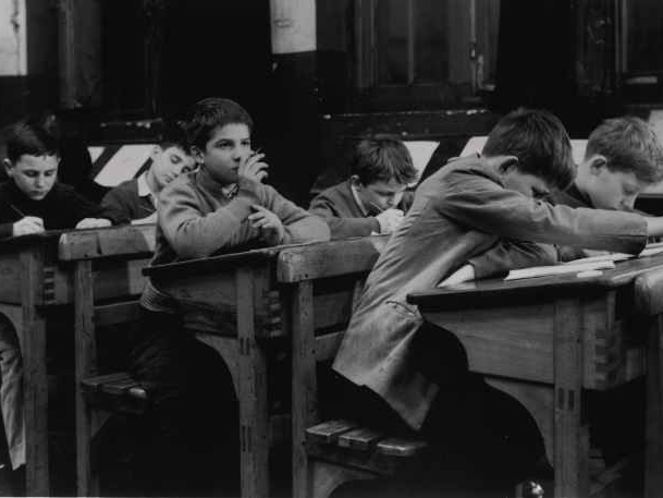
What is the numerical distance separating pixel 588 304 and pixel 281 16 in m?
3.70

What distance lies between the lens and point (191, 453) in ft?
9.76

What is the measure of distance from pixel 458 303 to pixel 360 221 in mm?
1518

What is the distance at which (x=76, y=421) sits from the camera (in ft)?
10.4

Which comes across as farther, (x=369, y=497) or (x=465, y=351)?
(x=369, y=497)

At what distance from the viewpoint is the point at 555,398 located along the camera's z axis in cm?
204

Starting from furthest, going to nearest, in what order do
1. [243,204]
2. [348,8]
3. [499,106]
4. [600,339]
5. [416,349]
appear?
[348,8] > [499,106] > [243,204] > [416,349] > [600,339]

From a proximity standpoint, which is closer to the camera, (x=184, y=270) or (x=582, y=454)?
(x=582, y=454)

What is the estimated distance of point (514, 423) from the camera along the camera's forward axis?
8.24 feet

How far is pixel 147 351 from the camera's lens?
2.96 m

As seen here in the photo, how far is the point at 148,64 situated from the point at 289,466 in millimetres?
3624

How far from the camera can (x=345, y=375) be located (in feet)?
8.14

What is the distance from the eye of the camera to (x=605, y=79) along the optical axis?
4.27 meters

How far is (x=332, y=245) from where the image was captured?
265 cm

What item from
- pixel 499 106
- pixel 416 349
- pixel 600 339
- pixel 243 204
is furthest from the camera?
pixel 499 106

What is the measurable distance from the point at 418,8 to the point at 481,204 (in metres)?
2.83

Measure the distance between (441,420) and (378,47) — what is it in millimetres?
3126

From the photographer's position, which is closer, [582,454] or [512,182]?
[582,454]

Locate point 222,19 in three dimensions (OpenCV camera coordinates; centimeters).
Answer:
(-61, -129, 511)

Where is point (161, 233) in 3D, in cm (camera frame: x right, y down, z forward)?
(-56, -5, 301)

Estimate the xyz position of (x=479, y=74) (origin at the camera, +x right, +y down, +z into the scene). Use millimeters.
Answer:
(783, -922, 4801)

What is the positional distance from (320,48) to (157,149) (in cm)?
110

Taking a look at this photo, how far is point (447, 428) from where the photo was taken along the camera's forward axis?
245cm
